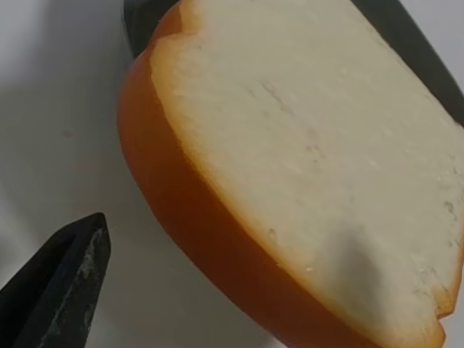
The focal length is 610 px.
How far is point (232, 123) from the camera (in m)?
0.13
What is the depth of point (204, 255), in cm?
12.9
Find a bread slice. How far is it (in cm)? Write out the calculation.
Position in the image: (300, 152)
Endpoints: (168, 12), (440, 325)
Apparent span = √((440 − 168)² + (325 − 12)²) = 415 px
Physical span ≈ 9.8 cm
Distance = focal length × physical span ÷ apparent span = 610 × 9.8 ÷ 415 = 14.4 cm
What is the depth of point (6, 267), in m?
0.14
